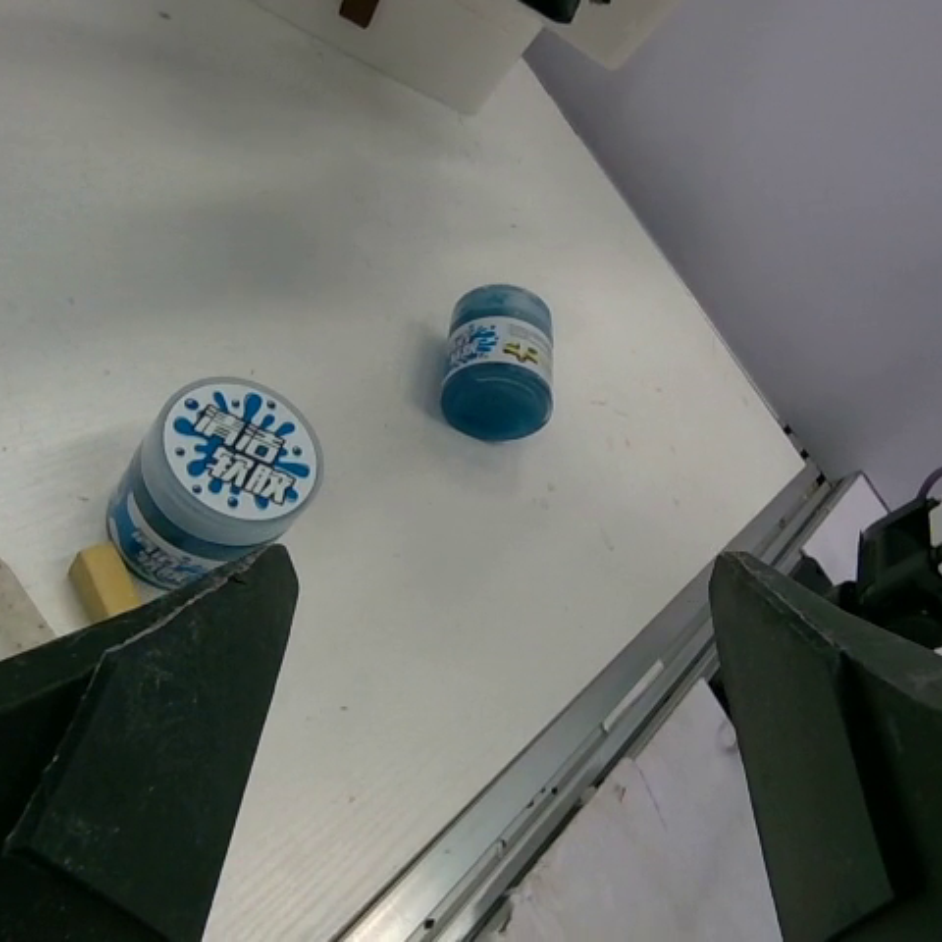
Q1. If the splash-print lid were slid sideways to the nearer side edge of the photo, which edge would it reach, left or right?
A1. left

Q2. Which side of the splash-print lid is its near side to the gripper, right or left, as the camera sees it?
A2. right

